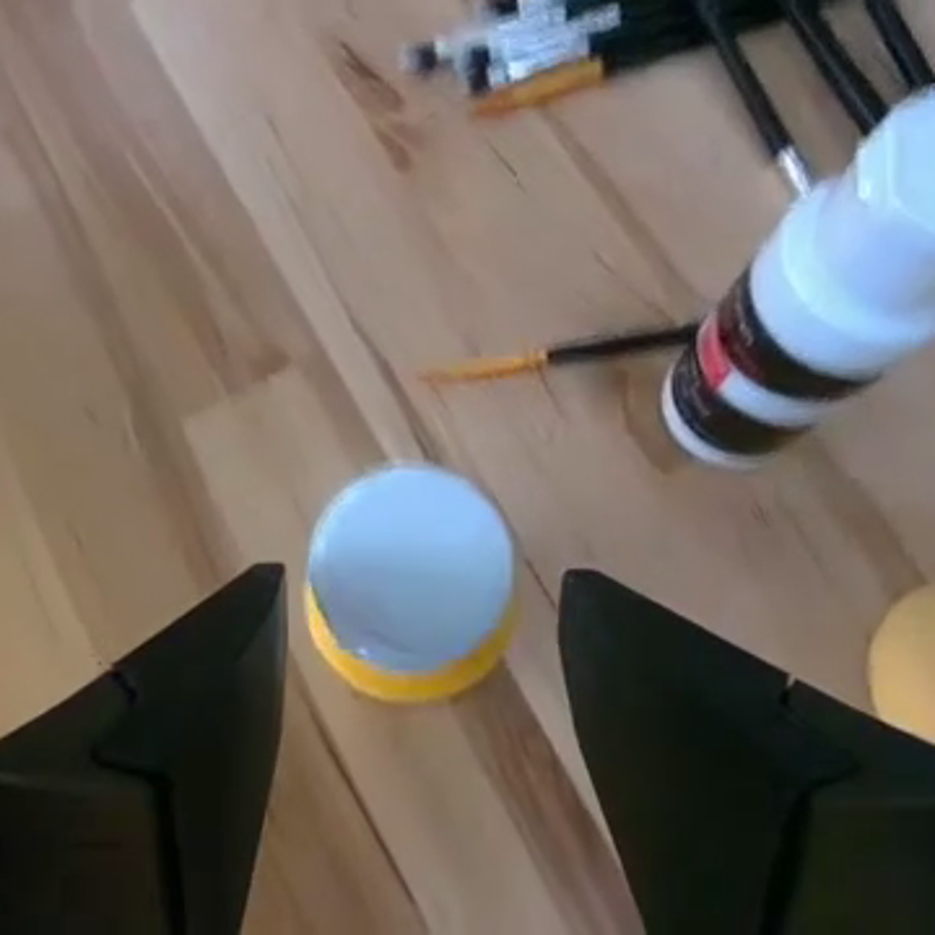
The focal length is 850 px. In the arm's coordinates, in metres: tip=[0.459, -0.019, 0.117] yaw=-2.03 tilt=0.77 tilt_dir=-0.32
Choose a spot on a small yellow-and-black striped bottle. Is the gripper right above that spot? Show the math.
Small yellow-and-black striped bottle: at (409, 585)
Where the gripper would land: (434, 622)
Offset right in the image ≈ -0.003 m
Offset up in the image ≈ 0.003 m
Image right, in the arm's axes = (cos(yaw), sin(yaw)) = (cos(-2.03), sin(-2.03)) = (-0.443, -0.896)
Image up, in the arm's axes = (-sin(yaw), cos(yaw)) = (0.896, -0.443)
Move = offset right × image right + offset up × image up = -0.003 × (-0.443, -0.896) + 0.003 × (0.896, -0.443) = (0.004, 0.001) m
New position = tip + move = (0.459, -0.019) + (0.004, 0.001) = (0.463, -0.018) m
Distance to move = √(0.004² + 0.001²) = 0.004 m
Lined up (within 0.02 m)? 0.004 < 0.02, so yes
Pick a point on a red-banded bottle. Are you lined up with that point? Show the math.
Red-banded bottle: at (845, 289)
Where the gripper would land: (434, 622)
Offset right in the image ≈ 0.069 m
Offset up in the image ≈ 0.055 m
Image right, in the arm's axes = (cos(yaw), sin(yaw)) = (cos(-2.03), sin(-2.03)) = (-0.443, -0.896)
Image up, in the arm's axes = (-sin(yaw), cos(yaw)) = (0.896, -0.443)
Move = offset right × image right + offset up × image up = 0.069 × (-0.443, -0.896) + 0.055 × (0.896, -0.443) = (0.019, -0.086) m
New position = tip + move = (0.459, -0.019) + (0.019, -0.086) = (0.478, -0.105) m
Distance to move = √(0.019² + (-0.086)²) = 0.088 m
Lined up (within 0.02 m)? 0.088 ≥ 0.02, so no
